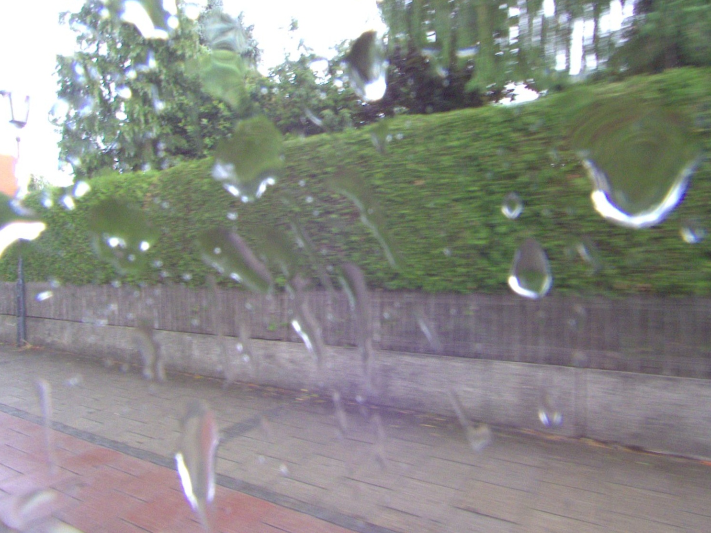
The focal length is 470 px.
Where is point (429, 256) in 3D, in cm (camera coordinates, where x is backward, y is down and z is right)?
(-410, -8, 64)

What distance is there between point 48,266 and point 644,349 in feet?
26.3

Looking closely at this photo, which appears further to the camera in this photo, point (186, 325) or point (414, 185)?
point (186, 325)

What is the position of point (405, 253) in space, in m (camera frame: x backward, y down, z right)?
(-4.19, -0.11, 0.44)

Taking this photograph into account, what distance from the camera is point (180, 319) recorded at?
229 inches

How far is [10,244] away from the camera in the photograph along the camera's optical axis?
816 centimetres

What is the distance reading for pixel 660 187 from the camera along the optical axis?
3.26 metres

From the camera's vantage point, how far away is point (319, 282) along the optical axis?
472 cm

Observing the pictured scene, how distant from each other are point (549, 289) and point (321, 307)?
83.7 inches

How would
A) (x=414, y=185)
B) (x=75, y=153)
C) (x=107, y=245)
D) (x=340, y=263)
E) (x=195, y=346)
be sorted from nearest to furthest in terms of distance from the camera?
1. (x=414, y=185)
2. (x=340, y=263)
3. (x=195, y=346)
4. (x=107, y=245)
5. (x=75, y=153)

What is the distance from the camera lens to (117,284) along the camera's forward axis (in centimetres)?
648

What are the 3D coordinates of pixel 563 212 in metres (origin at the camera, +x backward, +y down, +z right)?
(-3.53, -0.39, 1.53)

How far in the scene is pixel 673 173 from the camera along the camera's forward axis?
3.23 m

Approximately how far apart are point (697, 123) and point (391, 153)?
7.20 feet

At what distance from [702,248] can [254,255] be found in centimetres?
383

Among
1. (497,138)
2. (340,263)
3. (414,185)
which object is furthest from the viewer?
(340,263)

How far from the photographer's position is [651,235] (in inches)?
130

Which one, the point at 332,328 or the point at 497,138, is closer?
the point at 497,138

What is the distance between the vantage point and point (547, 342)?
3707mm

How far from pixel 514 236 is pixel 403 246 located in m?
0.94

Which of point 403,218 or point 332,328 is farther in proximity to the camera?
point 332,328

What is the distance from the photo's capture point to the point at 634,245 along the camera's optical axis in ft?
11.0

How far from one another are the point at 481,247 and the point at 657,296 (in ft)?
4.05
